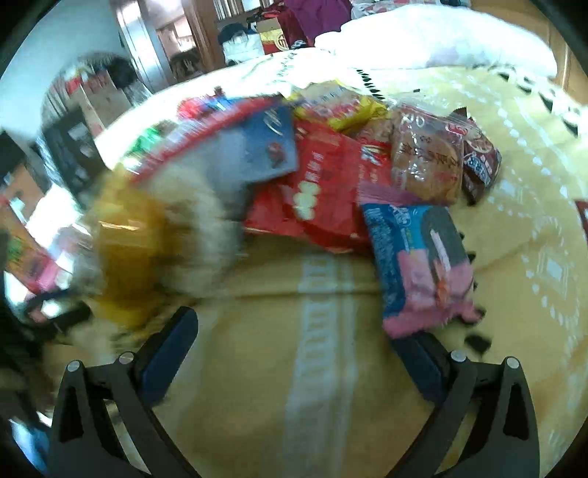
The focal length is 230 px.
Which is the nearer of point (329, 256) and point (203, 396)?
point (203, 396)

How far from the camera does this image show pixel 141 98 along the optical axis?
4.565 ft

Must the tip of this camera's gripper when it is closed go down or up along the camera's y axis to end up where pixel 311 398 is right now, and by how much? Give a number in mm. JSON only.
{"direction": "down", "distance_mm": 36}

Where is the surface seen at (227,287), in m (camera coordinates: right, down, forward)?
(-0.041, 0.027, 0.135)

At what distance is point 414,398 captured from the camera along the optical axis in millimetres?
75

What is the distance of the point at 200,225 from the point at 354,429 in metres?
0.130

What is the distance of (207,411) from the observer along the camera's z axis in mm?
88

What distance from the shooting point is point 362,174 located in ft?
0.415

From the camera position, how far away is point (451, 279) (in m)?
0.085

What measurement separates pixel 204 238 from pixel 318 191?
68mm

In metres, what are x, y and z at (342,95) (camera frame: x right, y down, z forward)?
(0.046, -0.140, 0.175)

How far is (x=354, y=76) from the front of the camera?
0.373 metres

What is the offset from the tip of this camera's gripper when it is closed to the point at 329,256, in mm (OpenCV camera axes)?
(20, -30, 4)

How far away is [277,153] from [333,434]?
0.483 ft

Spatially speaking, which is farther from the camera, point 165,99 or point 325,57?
point 165,99

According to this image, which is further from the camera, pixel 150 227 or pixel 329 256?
pixel 329 256

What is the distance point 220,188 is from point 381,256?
0.091 metres

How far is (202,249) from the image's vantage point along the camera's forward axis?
0.396 feet

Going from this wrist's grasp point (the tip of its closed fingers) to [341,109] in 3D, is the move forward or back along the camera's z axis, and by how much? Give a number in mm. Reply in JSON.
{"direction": "forward", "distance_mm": 38}

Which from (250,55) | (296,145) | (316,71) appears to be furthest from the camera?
(250,55)

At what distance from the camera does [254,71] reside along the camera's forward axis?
24.41 inches

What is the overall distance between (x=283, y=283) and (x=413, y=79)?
1.564 feet

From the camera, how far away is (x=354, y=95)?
0.569 ft

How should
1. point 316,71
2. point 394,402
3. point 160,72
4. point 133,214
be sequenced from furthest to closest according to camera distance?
point 160,72 → point 316,71 → point 133,214 → point 394,402

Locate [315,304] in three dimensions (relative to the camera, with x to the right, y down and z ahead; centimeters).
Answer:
(1.2, 3.2, 11.9)

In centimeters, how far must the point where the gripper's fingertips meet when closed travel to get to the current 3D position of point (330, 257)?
3.6

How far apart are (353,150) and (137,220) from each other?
0.448 ft
